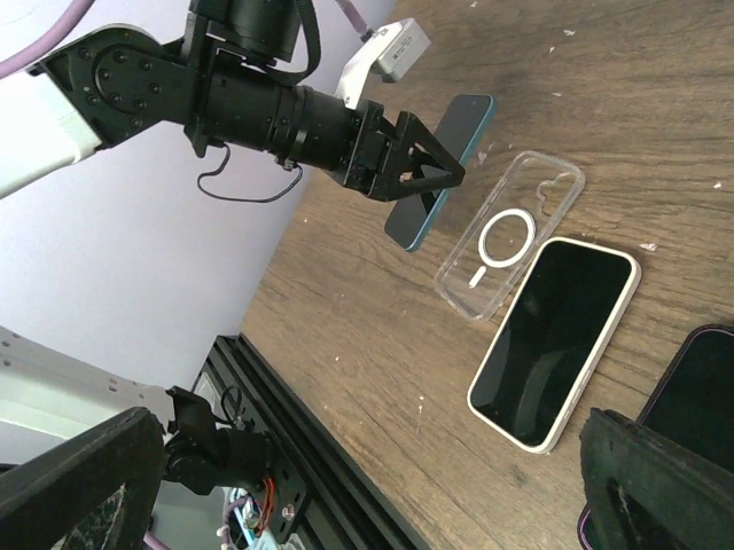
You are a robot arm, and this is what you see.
The distance from the camera to the phone at pixel 577,289 is 31.7 cm.
Relative to the jaws, the side-to-side position of the case at pixel 539,188 is 14.6 cm right.
Compared with the jaws, the phone at pixel 577,289 is off to the right.
